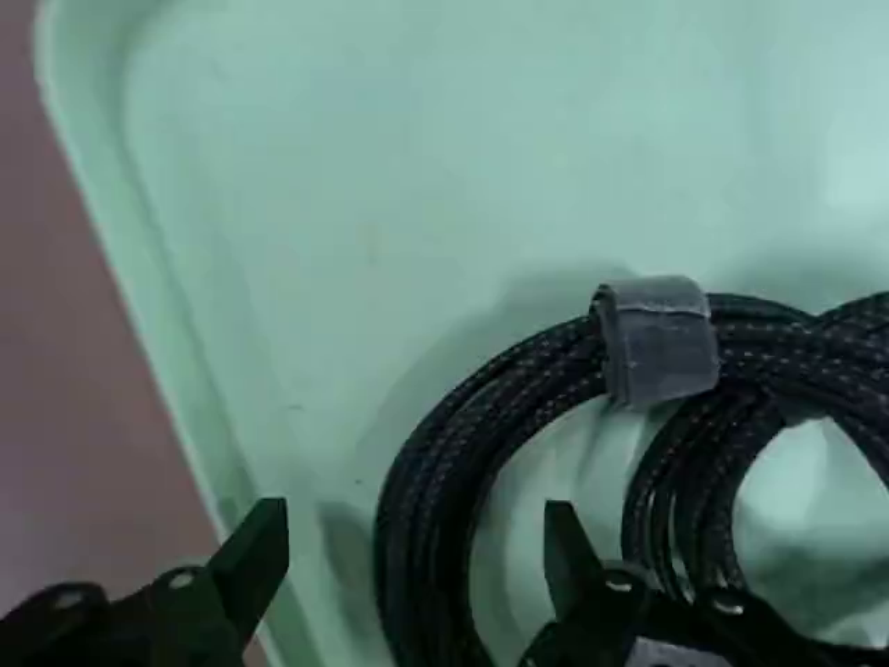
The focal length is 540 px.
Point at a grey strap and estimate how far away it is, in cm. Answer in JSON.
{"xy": [654, 341], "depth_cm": 12.2}
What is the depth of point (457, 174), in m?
0.142
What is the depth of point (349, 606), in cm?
17.9
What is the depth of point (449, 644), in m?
0.156
